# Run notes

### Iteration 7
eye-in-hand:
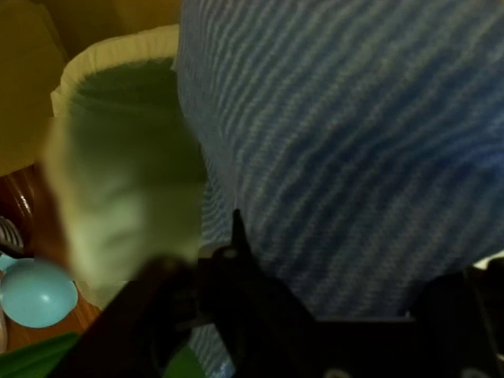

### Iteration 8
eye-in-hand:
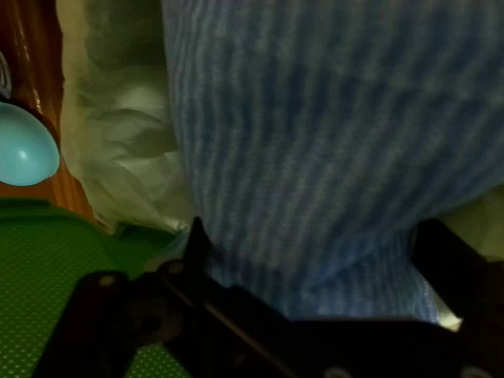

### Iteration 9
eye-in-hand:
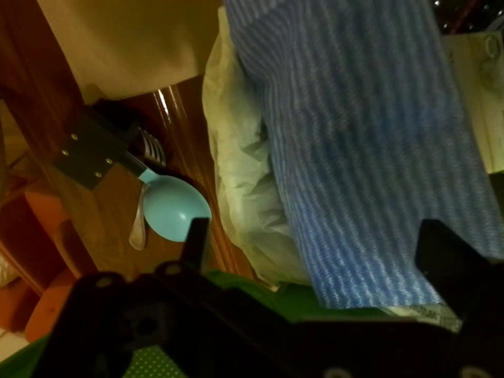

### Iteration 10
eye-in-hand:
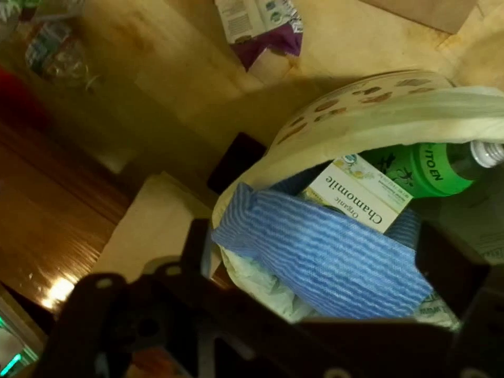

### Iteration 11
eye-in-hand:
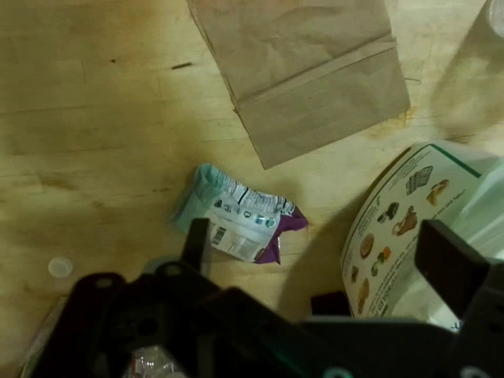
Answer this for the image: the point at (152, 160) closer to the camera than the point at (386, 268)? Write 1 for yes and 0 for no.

0

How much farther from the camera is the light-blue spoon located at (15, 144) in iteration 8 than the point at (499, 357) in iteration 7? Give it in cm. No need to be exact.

23 centimeters

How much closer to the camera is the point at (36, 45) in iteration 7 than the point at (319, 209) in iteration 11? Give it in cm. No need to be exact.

15 centimeters

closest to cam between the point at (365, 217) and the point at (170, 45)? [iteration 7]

The point at (365, 217)

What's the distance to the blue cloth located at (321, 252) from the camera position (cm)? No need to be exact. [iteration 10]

Roughly 31 centimeters

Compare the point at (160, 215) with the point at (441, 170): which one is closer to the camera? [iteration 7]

The point at (441, 170)

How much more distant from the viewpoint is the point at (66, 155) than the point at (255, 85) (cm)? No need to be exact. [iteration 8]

Roughly 10 centimeters

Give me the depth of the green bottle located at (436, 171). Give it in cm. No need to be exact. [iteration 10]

Roughly 34 centimeters

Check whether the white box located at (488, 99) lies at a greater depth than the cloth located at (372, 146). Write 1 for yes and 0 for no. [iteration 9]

1

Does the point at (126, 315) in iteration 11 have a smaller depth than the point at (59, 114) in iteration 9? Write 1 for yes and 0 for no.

1

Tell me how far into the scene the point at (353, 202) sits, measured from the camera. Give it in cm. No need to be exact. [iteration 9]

Roughly 19 centimeters

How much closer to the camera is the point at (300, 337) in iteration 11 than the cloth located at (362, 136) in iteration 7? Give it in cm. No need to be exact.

3 centimeters

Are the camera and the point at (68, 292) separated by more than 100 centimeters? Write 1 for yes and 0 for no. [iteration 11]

0

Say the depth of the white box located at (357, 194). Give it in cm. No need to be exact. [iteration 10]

Roughly 36 centimeters

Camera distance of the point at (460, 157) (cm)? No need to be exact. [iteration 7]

Roughly 11 centimeters

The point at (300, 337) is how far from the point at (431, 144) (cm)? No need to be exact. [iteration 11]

Roughly 39 centimeters

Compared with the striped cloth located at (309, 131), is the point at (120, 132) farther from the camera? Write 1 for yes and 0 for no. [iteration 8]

1

